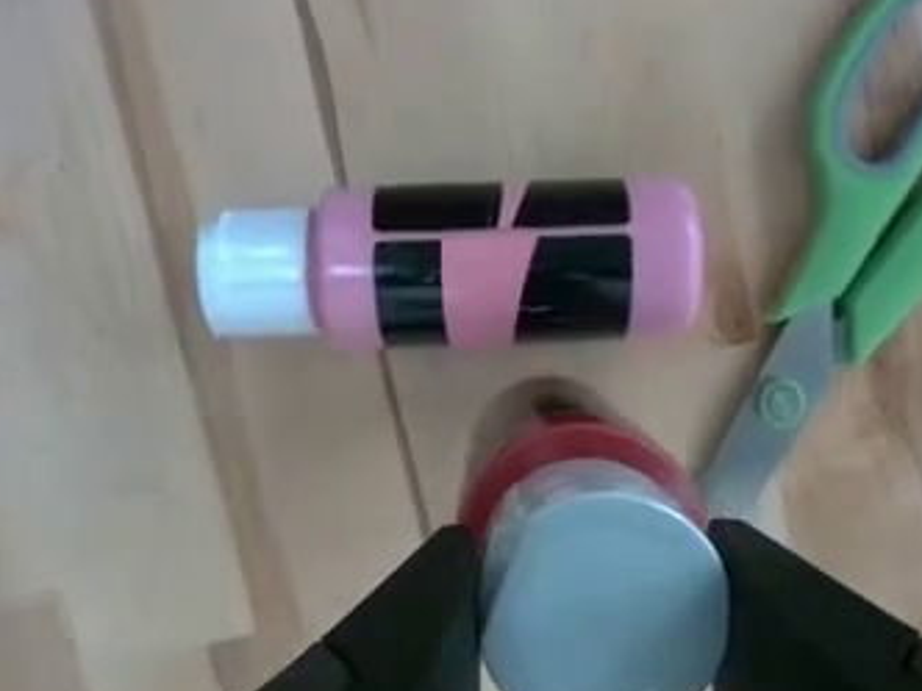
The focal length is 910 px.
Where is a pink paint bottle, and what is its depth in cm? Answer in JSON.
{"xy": [465, 265], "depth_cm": 17.6}
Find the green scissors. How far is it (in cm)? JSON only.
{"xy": [909, 220], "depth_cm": 20.2}
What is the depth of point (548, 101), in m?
0.203
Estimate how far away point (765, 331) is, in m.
0.213
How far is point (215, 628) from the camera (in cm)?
22.0
